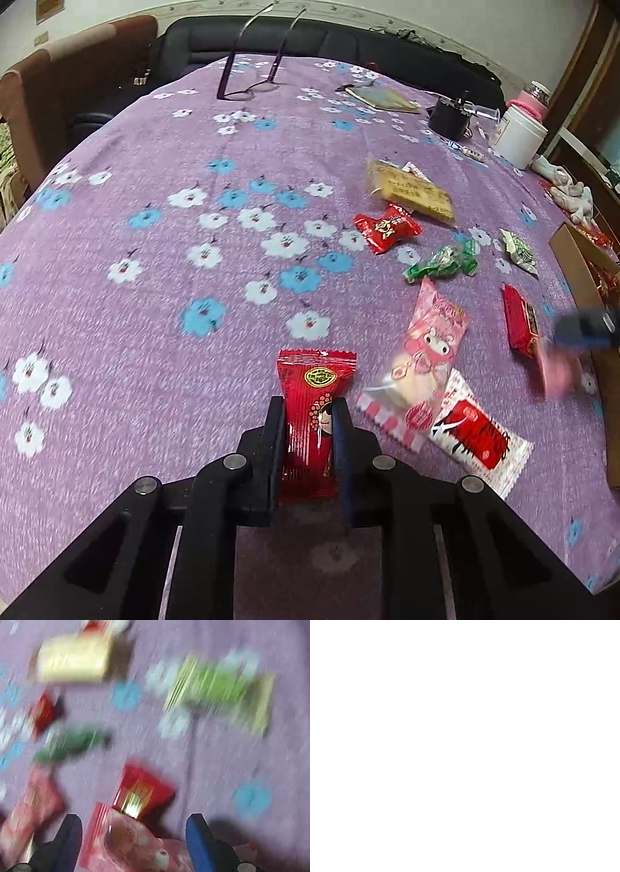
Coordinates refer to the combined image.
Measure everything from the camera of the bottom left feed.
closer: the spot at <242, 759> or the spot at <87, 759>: the spot at <242, 759>
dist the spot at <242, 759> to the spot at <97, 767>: 3.8 inches
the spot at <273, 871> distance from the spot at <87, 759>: 5.6 inches
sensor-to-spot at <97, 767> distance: 6.9 inches
